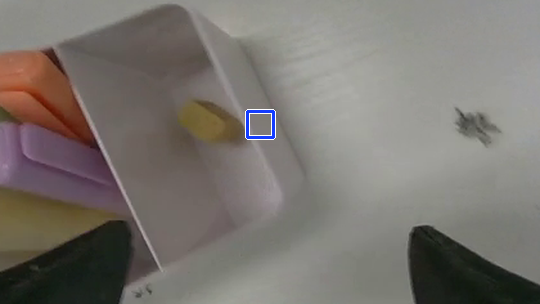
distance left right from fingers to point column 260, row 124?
left: 5 mm
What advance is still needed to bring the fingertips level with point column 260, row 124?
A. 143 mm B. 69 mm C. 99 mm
B.
